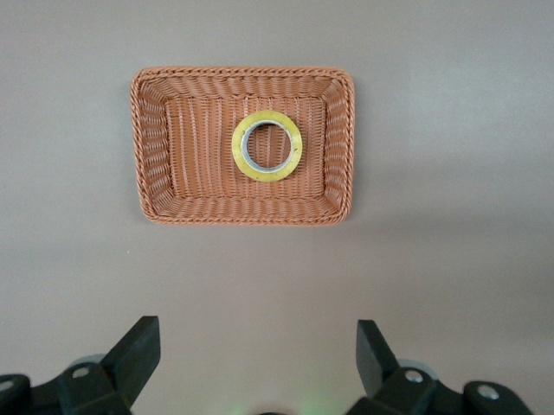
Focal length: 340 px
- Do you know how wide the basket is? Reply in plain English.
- I'd estimate 242 millimeters.
